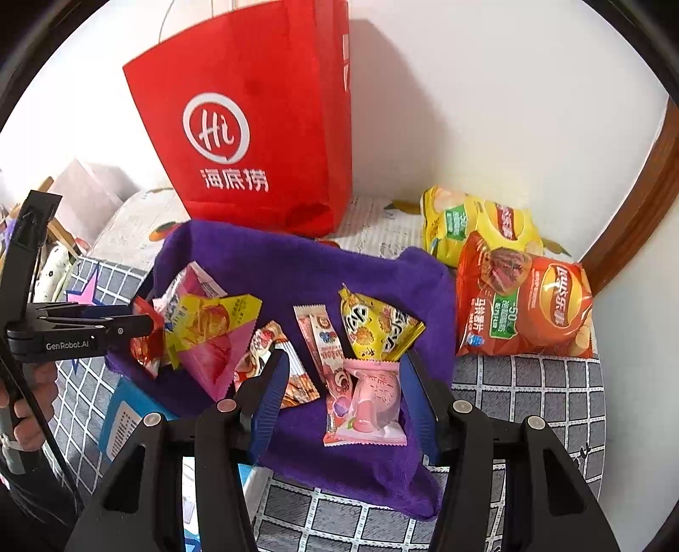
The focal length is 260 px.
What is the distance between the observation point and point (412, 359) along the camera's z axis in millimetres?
100

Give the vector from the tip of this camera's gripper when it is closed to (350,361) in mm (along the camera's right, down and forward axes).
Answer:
(3, 22, 77)

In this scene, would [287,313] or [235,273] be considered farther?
[235,273]

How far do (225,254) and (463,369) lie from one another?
11.41 inches

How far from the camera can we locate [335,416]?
18.6 cm

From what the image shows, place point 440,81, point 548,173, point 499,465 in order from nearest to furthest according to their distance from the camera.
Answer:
point 499,465 → point 440,81 → point 548,173

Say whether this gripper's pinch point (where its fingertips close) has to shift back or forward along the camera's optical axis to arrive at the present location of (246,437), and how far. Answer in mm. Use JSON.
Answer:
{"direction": "back", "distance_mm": 64}

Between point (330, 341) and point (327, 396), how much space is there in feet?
0.150

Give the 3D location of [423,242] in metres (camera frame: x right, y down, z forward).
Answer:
(0.092, -0.055, 0.295)

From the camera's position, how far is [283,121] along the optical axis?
18.4 centimetres

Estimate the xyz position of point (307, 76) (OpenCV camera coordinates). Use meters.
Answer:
(-0.029, -0.160, 0.147)

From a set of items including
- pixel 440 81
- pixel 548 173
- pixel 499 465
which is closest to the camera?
pixel 499 465

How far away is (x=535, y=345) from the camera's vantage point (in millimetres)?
205

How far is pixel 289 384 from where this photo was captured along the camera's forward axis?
159 mm

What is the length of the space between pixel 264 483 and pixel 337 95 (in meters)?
0.343

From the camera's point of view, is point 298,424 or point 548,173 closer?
point 298,424

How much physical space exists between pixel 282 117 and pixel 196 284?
6.72 inches

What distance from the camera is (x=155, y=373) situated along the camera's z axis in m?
0.204

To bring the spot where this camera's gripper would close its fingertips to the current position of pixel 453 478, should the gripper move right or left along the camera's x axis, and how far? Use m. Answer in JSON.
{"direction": "right", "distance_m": 0.024}

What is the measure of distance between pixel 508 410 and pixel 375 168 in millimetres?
335

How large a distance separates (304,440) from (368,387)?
0.075 m

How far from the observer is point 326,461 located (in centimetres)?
18.1

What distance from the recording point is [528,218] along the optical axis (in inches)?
10.80

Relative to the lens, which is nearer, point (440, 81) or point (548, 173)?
point (440, 81)

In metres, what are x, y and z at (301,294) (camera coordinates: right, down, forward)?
(-0.045, 0.005, 0.267)

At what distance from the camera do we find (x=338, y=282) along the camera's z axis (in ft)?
0.879

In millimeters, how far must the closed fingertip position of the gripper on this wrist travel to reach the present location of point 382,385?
78
